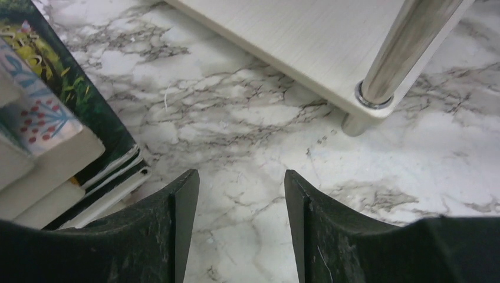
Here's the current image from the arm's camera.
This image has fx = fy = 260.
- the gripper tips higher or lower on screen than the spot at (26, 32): Lower.
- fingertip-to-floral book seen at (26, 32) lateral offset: 166 mm left.
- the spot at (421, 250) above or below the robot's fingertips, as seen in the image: Below.
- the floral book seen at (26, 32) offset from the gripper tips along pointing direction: 112 mm.
